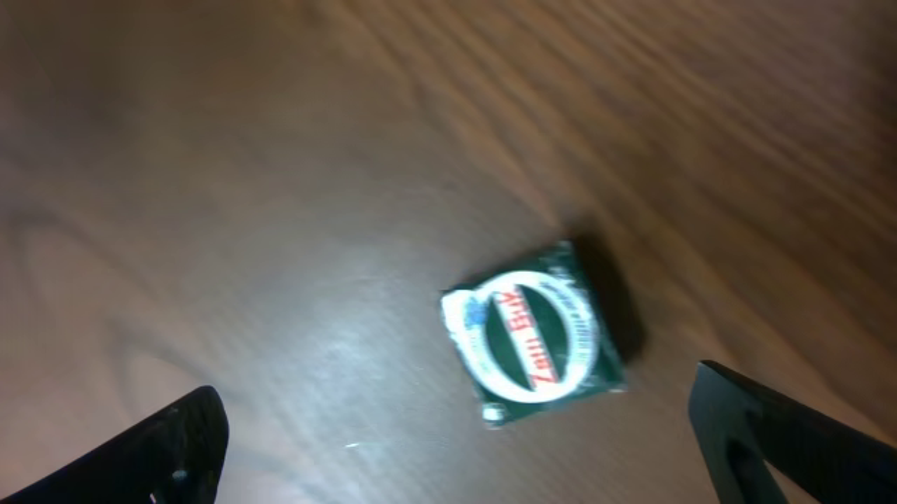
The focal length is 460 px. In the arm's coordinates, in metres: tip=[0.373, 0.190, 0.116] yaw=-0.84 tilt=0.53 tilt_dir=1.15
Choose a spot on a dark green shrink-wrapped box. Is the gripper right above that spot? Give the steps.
Dark green shrink-wrapped box: pixel (522, 315)
Spot straight below the gripper: (500, 343)
Offset right in the image ≈ 0.009 m
Offset up in the image ≈ 0.013 m
Image right, in the arm's axes = (cos(yaw), sin(yaw)) = (cos(-0.84), sin(-0.84)) = (0.667, -0.745)
Image up, in the arm's axes = (-sin(yaw), cos(yaw)) = (0.745, 0.667)
Move = offset right × image right + offset up × image up = 0.009 × (0.667, -0.745) + 0.013 × (0.745, 0.667) = (0.016, 0.002) m
New position = tip + move = (0.373, 0.190) + (0.016, 0.002) = (0.389, 0.192) m
Distance to move = √(0.016² + 0.002²) = 0.016 m
Lined up (within 0.02 m)? 0.016 < 0.02, so yes
